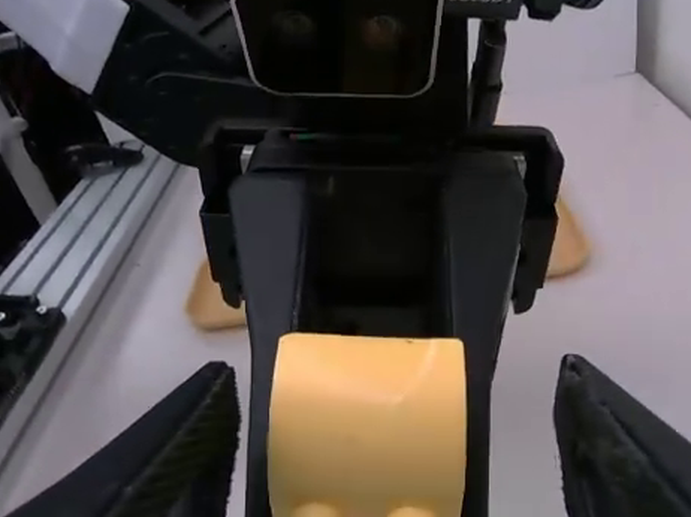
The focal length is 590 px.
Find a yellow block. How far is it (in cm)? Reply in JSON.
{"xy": [367, 411], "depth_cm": 9.4}
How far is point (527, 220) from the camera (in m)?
0.170
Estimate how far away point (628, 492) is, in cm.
6.7
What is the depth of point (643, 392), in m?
0.402
